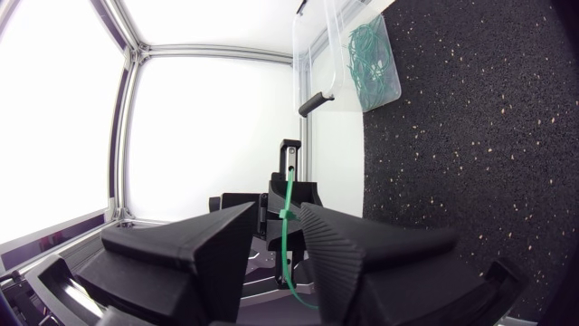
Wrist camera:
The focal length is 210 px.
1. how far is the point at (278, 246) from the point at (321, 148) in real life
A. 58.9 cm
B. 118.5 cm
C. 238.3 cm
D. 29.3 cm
A. 58.9 cm
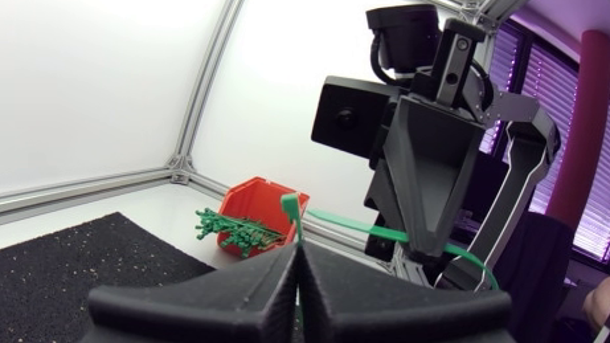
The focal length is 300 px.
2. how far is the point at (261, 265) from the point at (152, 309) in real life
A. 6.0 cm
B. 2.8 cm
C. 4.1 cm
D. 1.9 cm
C. 4.1 cm
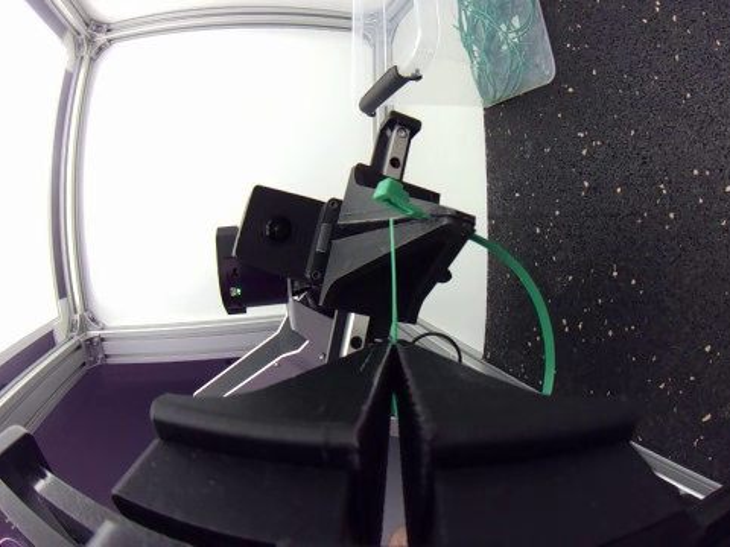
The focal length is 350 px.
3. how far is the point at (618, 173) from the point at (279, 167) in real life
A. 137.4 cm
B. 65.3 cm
B. 65.3 cm
